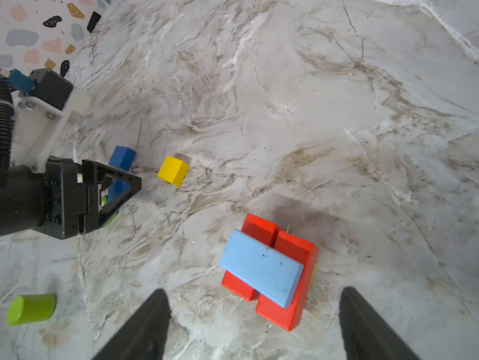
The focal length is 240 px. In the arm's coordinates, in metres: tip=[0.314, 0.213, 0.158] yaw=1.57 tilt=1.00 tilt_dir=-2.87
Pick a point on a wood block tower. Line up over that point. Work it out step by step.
Wood block tower: at (269, 270)
Spot straight below the gripper: (316, 298)
Gap right in the image ≈ -0.021 m
Gap up in the image ≈ 0.018 m
Image right, in the arm's axes = (cos(yaw), sin(yaw)) = (cos(1.57), sin(1.57)) = (0.001, 1.000)
Image up, in the arm's axes = (-sin(yaw), cos(yaw)) = (-1.000, 0.001)
Move = gap right × image right + gap up × image up = -0.021 × (0.001, 1.000) + 0.018 × (-1.000, 0.001) = (-0.018, -0.021) m
Target = tip + move = (0.314, 0.213) + (-0.018, -0.021) = (0.296, 0.192) m
Length of the move = √((-0.018)² + (-0.021)²) = 0.028 m
Lined up before moving (within 0.02 m)? 0.028 ≥ 0.02, so no
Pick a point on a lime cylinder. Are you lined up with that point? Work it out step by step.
Lime cylinder: at (31, 309)
Spot straight below the gripper: (316, 298)
Gap right in the image ≈ -0.344 m
Gap up in the image ≈ -0.010 m
Image right, in the arm's axes = (cos(yaw), sin(yaw)) = (cos(1.57), sin(1.57)) = (0.001, 1.000)
Image up, in the arm's axes = (-sin(yaw), cos(yaw)) = (-1.000, 0.001)
Move = gap right × image right + gap up × image up = -0.344 × (0.001, 1.000) + (-0.010) × (-1.000, 0.001) = (0.010, -0.344) m
Target = tip + move = (0.314, 0.213) + (0.010, -0.344) = (0.324, -0.131) m
Length of the move = √(0.010² + (-0.344)²) = 0.344 m
Lined up (within 0.02 m)? 0.344 ≥ 0.02, so no
